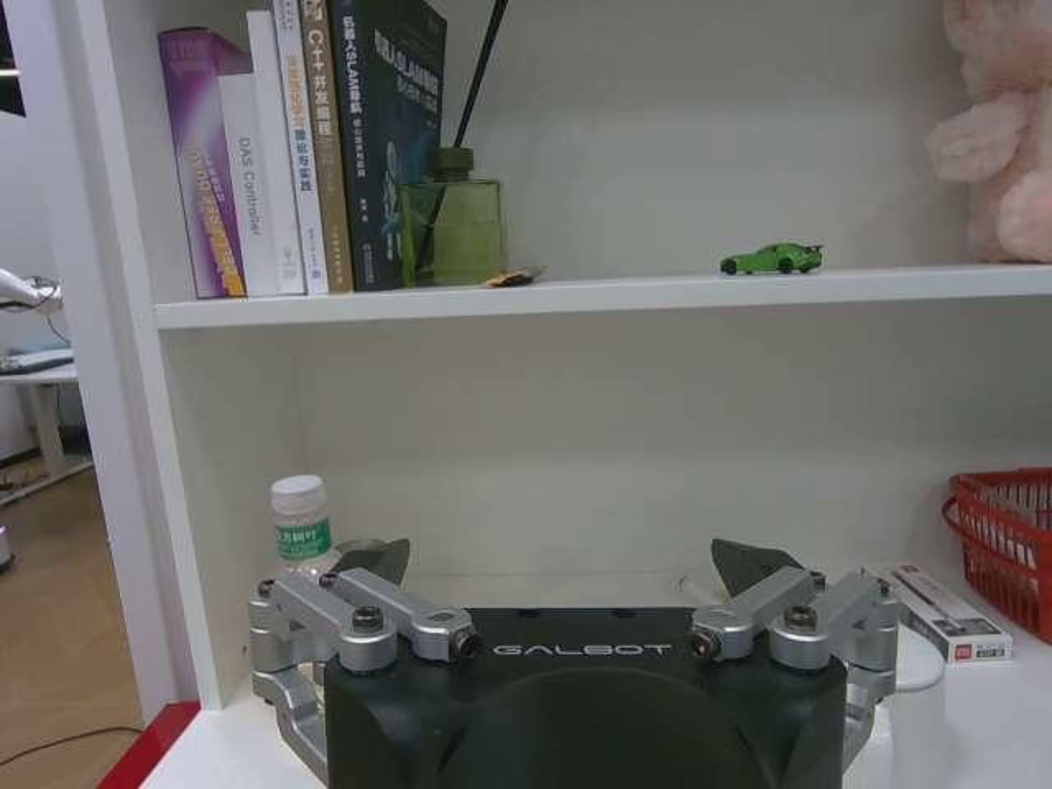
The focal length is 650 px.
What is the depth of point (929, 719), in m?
0.41
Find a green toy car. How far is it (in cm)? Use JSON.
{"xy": [773, 257], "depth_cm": 52.4}
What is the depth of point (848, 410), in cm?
71.3
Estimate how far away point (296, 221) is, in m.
0.51
